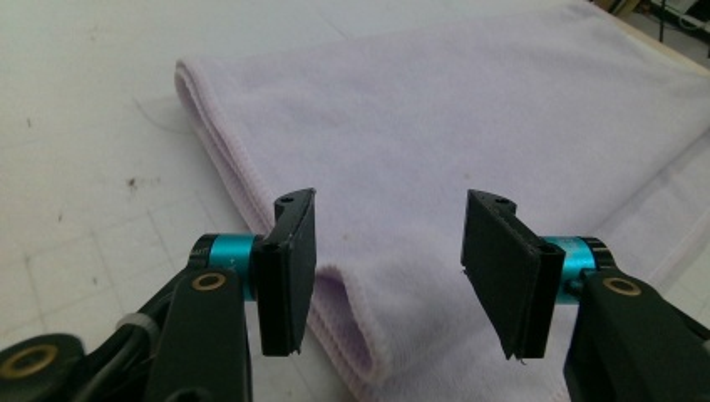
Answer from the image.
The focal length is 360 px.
Measured in 3D, the distance from the point at 387,71 to the point at 126,302 is 18cm.
In this image, the depth of the point at 141,71 is roughly 19cm.
The depth at the point at 640,164 is 23cm.
distance from the point at 406,159 to the point at 427,242 is roughly 5cm
The estimated depth of the point at 387,71 from the camera is 22cm.
The distance between the camera and the point at 317,367 comes out to 11cm.
